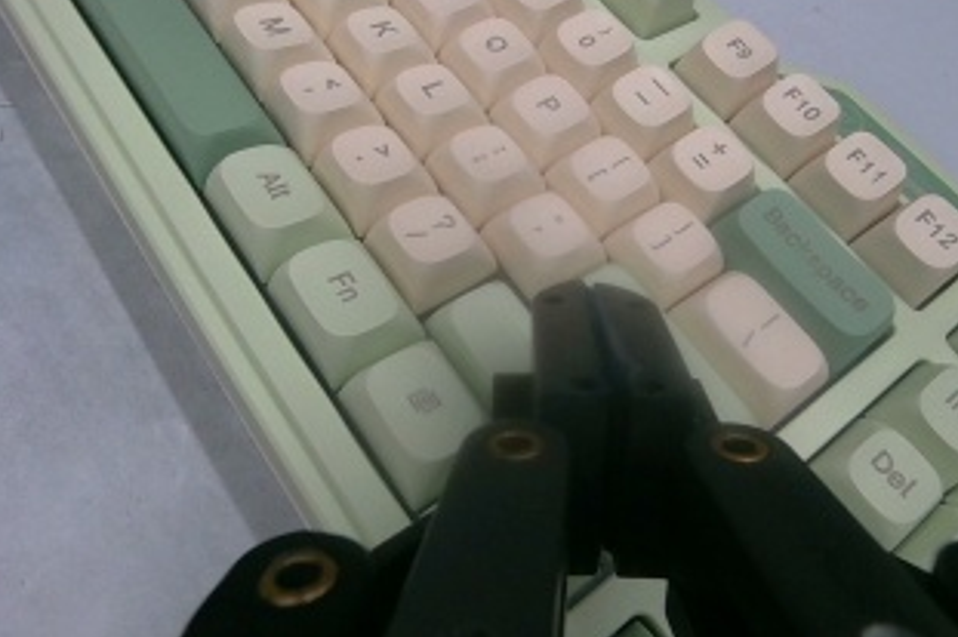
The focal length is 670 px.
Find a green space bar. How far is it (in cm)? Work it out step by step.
Position in the image: (198, 103)
Endpoints: (125, 75), (199, 25)
Span in the image = √((199 - 125)² + (75 - 25)²) = 89 px
Physical span ≈ 1.7 cm
Distance = focal length · physical span / span in the image = 670 · 1.7 / 89 = 12.8 cm
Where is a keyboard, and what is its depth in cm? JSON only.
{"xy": [405, 136], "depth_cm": 13.0}
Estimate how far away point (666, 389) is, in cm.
7.7
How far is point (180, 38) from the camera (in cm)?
12.7
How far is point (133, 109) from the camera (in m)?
0.125
